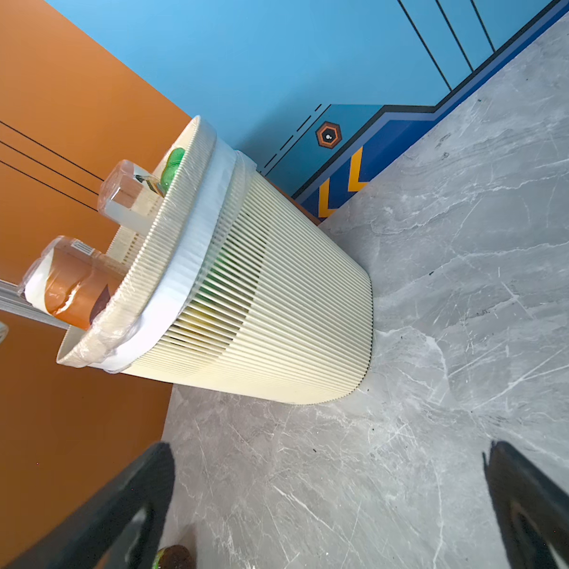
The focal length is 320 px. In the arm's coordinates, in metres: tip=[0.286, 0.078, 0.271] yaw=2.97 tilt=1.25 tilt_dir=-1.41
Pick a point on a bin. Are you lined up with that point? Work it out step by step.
Bin: at (240, 307)
Spot straight below the gripper: (562, 504)
Error right in the picture ≈ -0.156 m
Error up in the picture ≈ 0.140 m
Picture right, in the arm's axes = (cos(yaw), sin(yaw)) = (cos(2.97), sin(2.97)) = (-0.985, 0.171)
Picture up, in the arm's axes = (-sin(yaw), cos(yaw)) = (-0.171, -0.985)
Move = error right · picture right + error up · picture up = -0.156 · (-0.985, 0.171) + 0.140 · (-0.171, -0.985) = (0.130, -0.165) m
Target = tip + move = (0.286, 0.078) + (0.130, -0.165) = (0.416, -0.087) m
Distance to move = √(0.130² + (-0.165)²) = 0.210 m
Lined up (within 0.02 m)? 0.210 ≥ 0.02, so no
